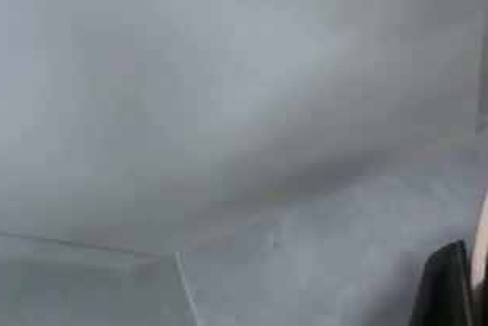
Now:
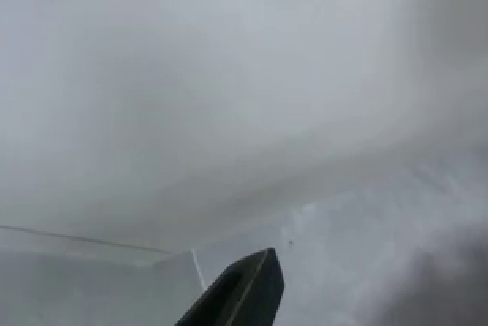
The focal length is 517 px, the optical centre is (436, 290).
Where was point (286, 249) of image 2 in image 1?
[271, 252]
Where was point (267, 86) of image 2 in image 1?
[252, 92]
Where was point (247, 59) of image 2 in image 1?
[232, 66]
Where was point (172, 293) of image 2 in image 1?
[155, 297]
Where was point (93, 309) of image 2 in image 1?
[74, 313]
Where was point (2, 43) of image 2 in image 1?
out of view
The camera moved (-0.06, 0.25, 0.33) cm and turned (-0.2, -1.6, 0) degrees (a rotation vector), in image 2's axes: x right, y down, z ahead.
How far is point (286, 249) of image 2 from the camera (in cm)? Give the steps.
Match in image 1: (271, 252)
Lens distortion: small
Without the rotation = (271, 252) rotated by (0.2, 1.6, 0) degrees = (287, 251)
Shift in y = 251 - 249 = 2 px, too small to triangulate
Depth by eye ≈ 70.4 cm
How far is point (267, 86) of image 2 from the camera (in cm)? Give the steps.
Match in image 1: (252, 92)
Lens distortion: small
Without the rotation = (252, 92) rotated by (0.2, 1.6, 0) degrees = (268, 92)
Shift in y = 92 - 86 = 6 px, too small to triangulate
Depth by eye ≈ 31.8 cm
